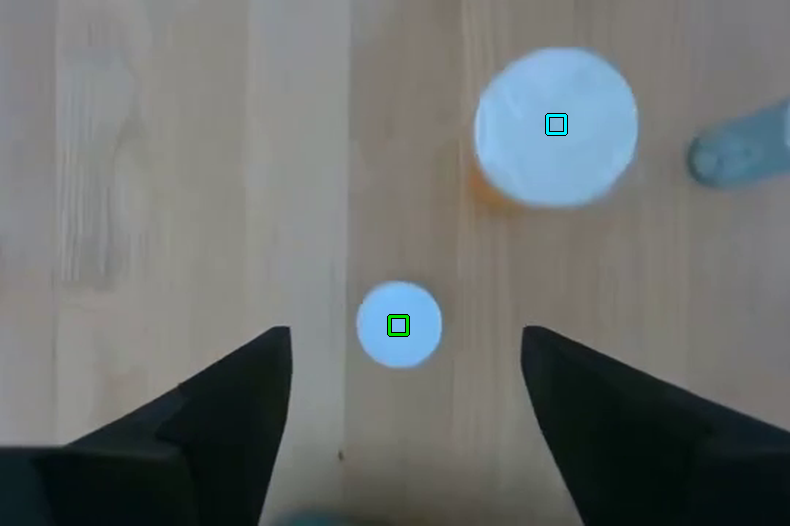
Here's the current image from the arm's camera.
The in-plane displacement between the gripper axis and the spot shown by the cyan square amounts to 43 millimeters to the right and 48 millimeters up.
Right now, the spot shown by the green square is 34 millimeters from the gripper tips.
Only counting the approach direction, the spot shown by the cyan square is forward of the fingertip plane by 41 millimeters.
